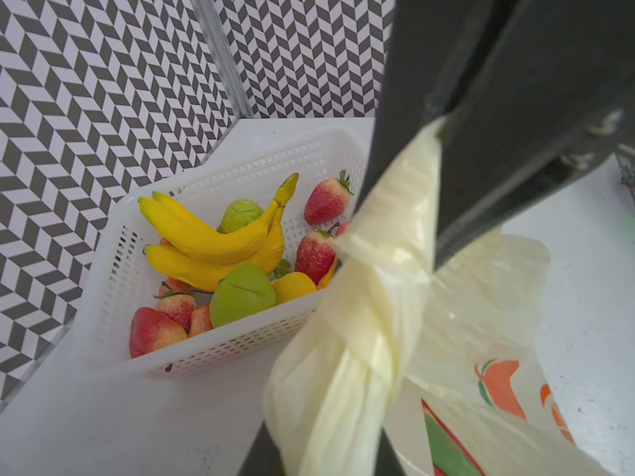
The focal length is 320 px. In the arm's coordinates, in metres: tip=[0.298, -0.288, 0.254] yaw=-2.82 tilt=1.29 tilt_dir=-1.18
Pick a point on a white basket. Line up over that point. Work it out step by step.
White basket: at (124, 282)
Where the gripper would land: (312, 404)
Gap right in the picture ≈ -0.264 m
Gap up in the picture ≈ 0.194 m
Picture right, in the arm's axes = (cos(yaw), sin(yaw)) = (cos(-2.82), sin(-2.82)) = (-0.949, -0.316)
Picture up, in the arm's axes = (-sin(yaw), cos(yaw)) = (0.316, -0.949)
Move = gap right × picture right + gap up × picture up = -0.264 × (-0.949, -0.316) + 0.194 × (0.316, -0.949) = (0.312, -0.101) m
New position = tip + move = (0.298, -0.288) + (0.312, -0.101) = (0.610, -0.389) m
Length of the move = √(0.312² + (-0.101)²) = 0.328 m
Lined up to begin with (within 0.02 m)? 0.328 ≥ 0.02, so no
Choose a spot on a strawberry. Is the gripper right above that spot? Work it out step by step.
Strawberry: at (329, 199)
Where the gripper would land: (312, 404)
Gap right in the picture ≈ -0.016 m (measured in the arm's xy plane; from this camera angle, the point appears right of the landing spot)
Gap up in the picture ≈ 0.299 m
Picture right, in the arm's axes = (cos(yaw), sin(yaw)) = (cos(-2.82), sin(-2.82)) = (-0.949, -0.316)
Picture up, in the arm's axes = (-sin(yaw), cos(yaw)) = (0.316, -0.949)
Move = gap right × picture right + gap up × picture up = -0.016 × (-0.949, -0.316) + 0.299 × (0.316, -0.949) = (0.110, -0.279) m
New position = tip + move = (0.298, -0.288) + (0.110, -0.279) = (0.408, -0.567) m
Length of the move = √(0.110² + (-0.279)²) = 0.300 m
Lined up (within 0.02 m)? 0.300 ≥ 0.02, so no
